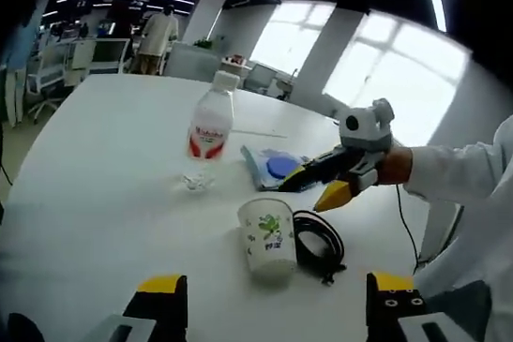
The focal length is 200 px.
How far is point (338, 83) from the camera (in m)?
2.577
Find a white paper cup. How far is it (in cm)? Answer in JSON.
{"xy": [265, 217], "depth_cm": 22.2}
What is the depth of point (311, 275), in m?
0.255
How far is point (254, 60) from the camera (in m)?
3.784
